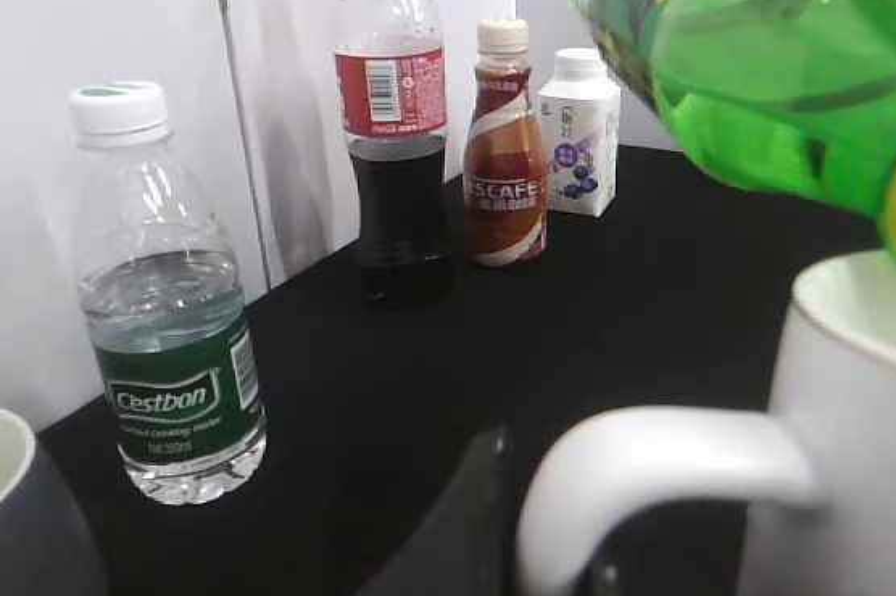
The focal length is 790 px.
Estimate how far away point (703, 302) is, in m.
0.501
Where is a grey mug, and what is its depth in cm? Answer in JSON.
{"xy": [41, 561], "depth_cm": 23.8}
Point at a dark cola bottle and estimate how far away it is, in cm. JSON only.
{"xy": [392, 110], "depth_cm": 44.8}
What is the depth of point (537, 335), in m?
0.463
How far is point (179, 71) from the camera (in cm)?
43.4
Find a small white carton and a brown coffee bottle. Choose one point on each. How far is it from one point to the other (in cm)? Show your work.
Small white carton: at (580, 110), depth ≈ 61.6 cm
Brown coffee bottle: at (505, 150), depth ≈ 52.6 cm
Offset in the image plane ≈ 7.3 cm
Depth offset = 61.6 − 52.6 = 9.0 cm
Straight-line distance = √(offset in the image plane² + depth offset²) = √(7.3² + 9.0²) = 11.6 cm
